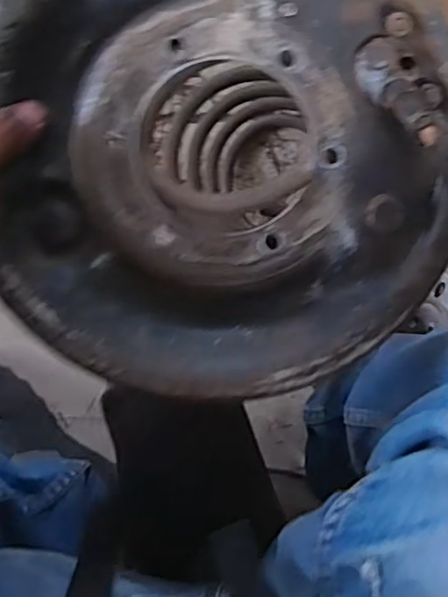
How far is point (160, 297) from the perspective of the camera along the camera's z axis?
0.364m

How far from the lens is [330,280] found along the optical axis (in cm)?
36.2

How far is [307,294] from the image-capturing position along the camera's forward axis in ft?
1.221

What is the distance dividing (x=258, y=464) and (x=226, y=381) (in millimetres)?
194

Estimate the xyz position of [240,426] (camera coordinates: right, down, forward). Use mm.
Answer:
(16, 96, 528)

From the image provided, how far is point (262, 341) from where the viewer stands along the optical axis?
1.209ft

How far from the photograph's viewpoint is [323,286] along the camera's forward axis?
14.37 inches

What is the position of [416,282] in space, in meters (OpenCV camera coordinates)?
(0.106, -0.009, 0.342)

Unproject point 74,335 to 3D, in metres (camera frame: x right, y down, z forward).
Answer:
(-0.075, 0.016, 0.355)

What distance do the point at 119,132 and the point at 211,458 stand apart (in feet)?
0.911

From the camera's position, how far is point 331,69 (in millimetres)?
317

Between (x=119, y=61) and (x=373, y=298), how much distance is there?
0.607ft

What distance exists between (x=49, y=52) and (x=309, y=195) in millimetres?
155

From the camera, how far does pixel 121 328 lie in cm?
36.1

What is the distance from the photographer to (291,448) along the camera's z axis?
2.185 feet

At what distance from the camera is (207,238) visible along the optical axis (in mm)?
345

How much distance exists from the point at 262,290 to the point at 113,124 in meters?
0.122
